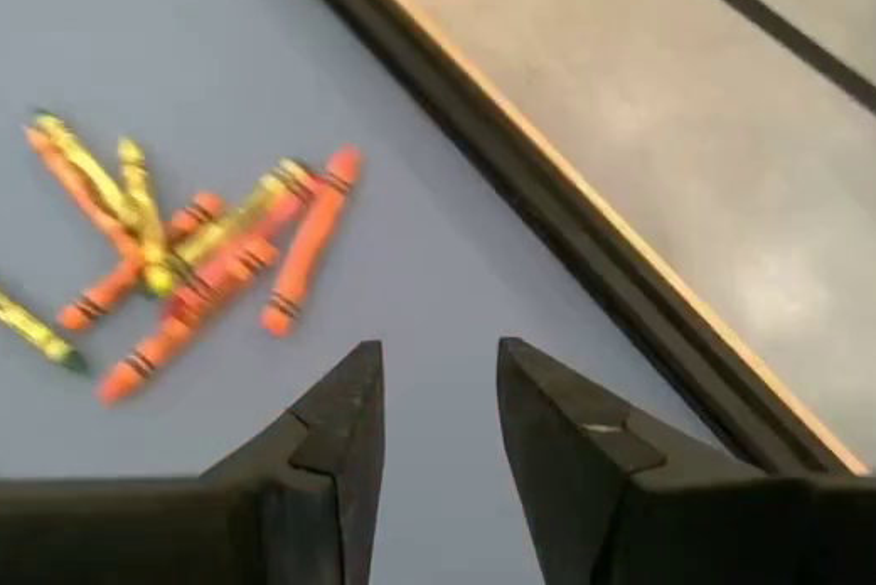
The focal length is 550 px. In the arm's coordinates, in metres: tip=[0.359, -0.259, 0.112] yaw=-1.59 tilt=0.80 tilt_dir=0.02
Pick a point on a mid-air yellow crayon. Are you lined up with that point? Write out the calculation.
Mid-air yellow crayon: pixel (138, 186)
Going straight down, the gripper lands at: (425, 453)
Error right in the image ≈ -0.127 m
Error up in the image ≈ 0.114 m
Image right, in the arm's axes = (cos(yaw), sin(yaw)) = (cos(-1.59), sin(-1.59)) = (-0.019, -1.000)
Image up, in the arm's axes = (-sin(yaw), cos(yaw)) = (1.000, -0.019)
Move = error right × image right + error up × image up = -0.127 × (-0.019, -1.000) + 0.114 × (1.000, -0.019) = (0.116, 0.125) m
Target = tip + move = (0.359, -0.259) + (0.116, 0.125) = (0.475, -0.134) m
Distance to move = √(0.116² + 0.125²) = 0.171 m
Lined up (within 0.02 m)? 0.171 ≥ 0.02, so no
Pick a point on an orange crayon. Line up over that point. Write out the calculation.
Orange crayon: pixel (344, 164)
Going straight down, the gripper lands at: (425, 453)
Error right in the image ≈ -0.034 m
Error up in the image ≈ 0.127 m
Image right, in the arm's axes = (cos(yaw), sin(yaw)) = (cos(-1.59), sin(-1.59)) = (-0.019, -1.000)
Image up, in the arm's axes = (-sin(yaw), cos(yaw)) = (1.000, -0.019)
Move = error right × image right + error up × image up = -0.034 × (-0.019, -1.000) + 0.127 × (1.000, -0.019) = (0.128, 0.032) m
Target = tip + move = (0.359, -0.259) + (0.128, 0.032) = (0.487, -0.227) m
Distance to move = √(0.128² + 0.032²) = 0.132 m
Lined up before the move (within 0.02 m)? 0.132 ≥ 0.02, so no
